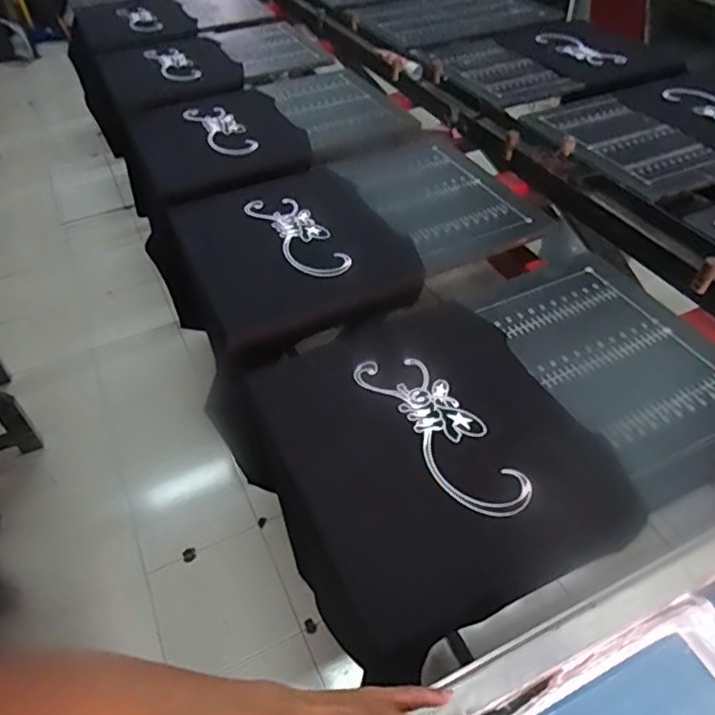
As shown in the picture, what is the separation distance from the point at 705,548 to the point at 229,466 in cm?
126.4

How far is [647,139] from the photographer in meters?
1.18

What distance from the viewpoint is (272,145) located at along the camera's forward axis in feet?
4.10

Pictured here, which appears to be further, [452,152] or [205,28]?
[205,28]

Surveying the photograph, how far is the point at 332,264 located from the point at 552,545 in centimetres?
54.3

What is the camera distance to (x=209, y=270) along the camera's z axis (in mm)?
1234

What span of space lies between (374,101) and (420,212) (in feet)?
1.62

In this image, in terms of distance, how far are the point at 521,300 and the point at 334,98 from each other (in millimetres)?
792

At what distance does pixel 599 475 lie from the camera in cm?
64.0

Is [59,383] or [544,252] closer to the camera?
[544,252]

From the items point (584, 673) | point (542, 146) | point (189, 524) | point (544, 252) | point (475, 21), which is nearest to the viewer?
point (584, 673)

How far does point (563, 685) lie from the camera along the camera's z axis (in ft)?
1.69

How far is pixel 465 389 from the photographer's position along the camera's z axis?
2.483 feet

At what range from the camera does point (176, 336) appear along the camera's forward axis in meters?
1.88

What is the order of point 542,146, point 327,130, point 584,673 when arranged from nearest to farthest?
point 584,673, point 542,146, point 327,130

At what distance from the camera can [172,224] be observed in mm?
1161

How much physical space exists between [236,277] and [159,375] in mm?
770

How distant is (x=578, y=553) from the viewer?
0.61 meters

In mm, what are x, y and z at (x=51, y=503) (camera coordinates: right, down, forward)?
(-853, 405, 1633)

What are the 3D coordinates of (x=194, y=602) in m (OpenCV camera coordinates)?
(-0.382, 0.576, 1.375)

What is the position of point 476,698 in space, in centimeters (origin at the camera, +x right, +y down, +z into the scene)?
(10.0, 28.6, 49.0)

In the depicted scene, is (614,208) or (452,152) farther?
(452,152)

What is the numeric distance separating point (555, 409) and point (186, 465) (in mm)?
1191
